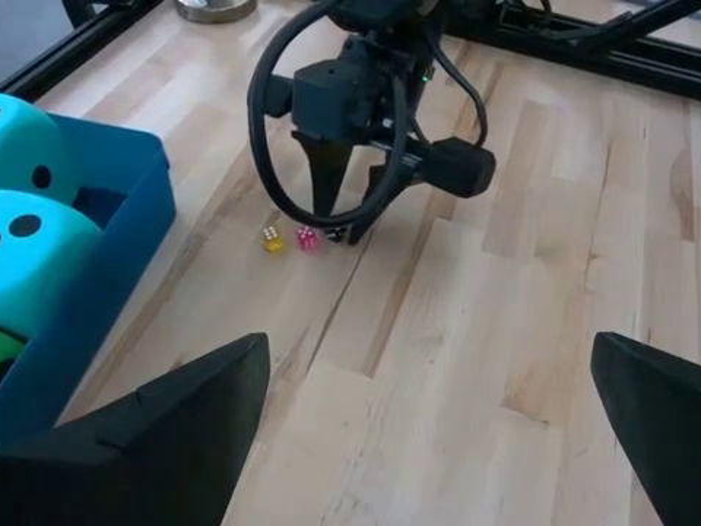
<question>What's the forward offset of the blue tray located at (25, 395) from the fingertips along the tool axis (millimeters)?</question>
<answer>121mm.</answer>
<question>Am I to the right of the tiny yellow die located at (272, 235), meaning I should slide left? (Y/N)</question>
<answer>Y</answer>
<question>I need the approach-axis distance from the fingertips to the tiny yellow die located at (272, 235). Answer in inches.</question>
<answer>10.5in along the approach axis.</answer>
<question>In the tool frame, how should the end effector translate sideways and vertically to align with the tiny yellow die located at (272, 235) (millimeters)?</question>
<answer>You'd move 106mm to the left and 50mm down.</answer>
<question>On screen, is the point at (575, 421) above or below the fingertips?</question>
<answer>In the image, the point at (575, 421) is below the fingertips.</answer>
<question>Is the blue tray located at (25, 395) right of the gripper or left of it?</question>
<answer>Should be left.</answer>
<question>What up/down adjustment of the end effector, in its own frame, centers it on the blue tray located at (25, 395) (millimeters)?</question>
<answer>You'd move 99mm down.</answer>
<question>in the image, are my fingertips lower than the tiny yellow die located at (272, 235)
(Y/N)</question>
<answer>Y.</answer>
